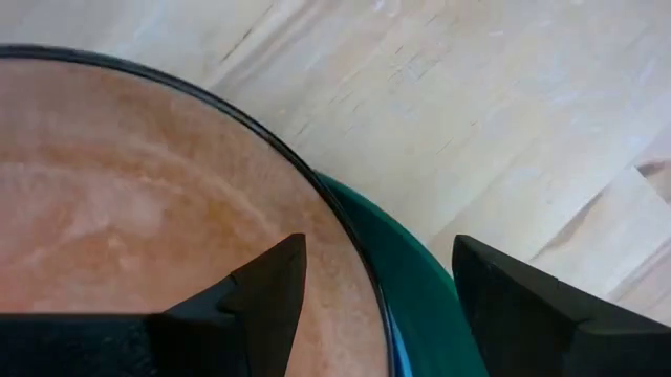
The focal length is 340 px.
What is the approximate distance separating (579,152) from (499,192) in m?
0.04

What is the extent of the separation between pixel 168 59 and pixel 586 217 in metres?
0.21

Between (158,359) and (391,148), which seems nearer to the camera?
(158,359)

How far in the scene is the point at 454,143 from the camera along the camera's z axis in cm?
15.6

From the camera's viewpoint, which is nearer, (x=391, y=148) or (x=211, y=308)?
(x=211, y=308)

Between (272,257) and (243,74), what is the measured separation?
95mm

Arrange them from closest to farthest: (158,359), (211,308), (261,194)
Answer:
(158,359)
(211,308)
(261,194)

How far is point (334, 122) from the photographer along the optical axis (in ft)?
0.50

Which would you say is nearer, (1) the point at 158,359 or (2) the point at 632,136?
(1) the point at 158,359

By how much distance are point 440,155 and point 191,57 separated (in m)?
0.12

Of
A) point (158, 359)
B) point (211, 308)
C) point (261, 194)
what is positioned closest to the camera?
point (158, 359)

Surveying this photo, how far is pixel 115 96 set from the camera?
0.12 m

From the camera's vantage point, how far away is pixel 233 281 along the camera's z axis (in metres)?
0.07

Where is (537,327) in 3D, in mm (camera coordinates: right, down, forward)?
(38, 26, 64)

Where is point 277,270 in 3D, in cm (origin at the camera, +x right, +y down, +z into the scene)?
(-1.4, 1.8, 7.9)

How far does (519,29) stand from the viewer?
0.511 feet

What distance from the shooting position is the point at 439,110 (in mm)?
155

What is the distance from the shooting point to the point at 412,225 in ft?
0.51

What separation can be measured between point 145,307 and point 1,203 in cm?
6.5

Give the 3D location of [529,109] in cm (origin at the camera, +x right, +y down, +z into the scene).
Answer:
(9.0, -3.9, 15.8)

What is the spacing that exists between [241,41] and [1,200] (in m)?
0.11

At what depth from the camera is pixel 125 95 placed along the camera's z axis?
0.12m

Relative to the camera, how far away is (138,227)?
0.14m
